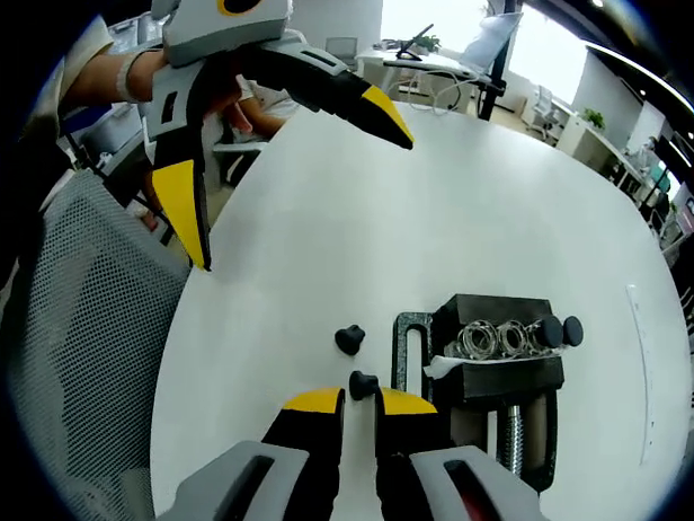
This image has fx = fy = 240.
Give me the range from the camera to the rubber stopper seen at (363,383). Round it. 12 centimeters.
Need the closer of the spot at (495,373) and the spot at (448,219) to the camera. The spot at (495,373).
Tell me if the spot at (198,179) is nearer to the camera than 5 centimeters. No.
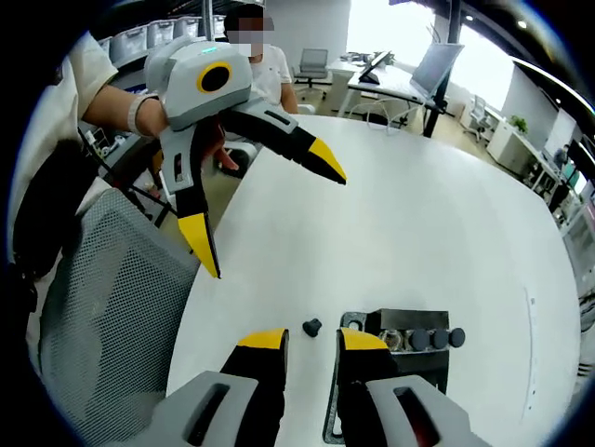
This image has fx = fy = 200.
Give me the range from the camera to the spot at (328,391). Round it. 15 centimeters.
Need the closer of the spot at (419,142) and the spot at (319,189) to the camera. The spot at (319,189).
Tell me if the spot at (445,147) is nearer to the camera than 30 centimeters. No.
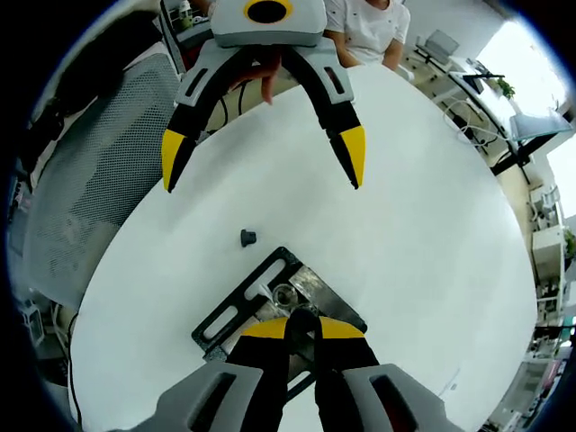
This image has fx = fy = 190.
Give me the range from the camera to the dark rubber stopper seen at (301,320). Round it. 12 centimeters.
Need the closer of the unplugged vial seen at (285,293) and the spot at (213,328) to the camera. The unplugged vial seen at (285,293).
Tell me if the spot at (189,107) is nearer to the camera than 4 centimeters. No.
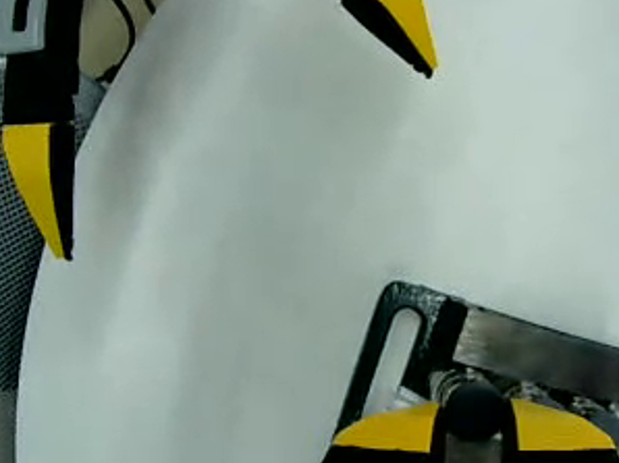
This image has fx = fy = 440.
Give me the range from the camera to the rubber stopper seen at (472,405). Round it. 11 centimeters.
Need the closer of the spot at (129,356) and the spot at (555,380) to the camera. The spot at (555,380).
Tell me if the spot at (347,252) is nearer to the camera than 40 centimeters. Yes.
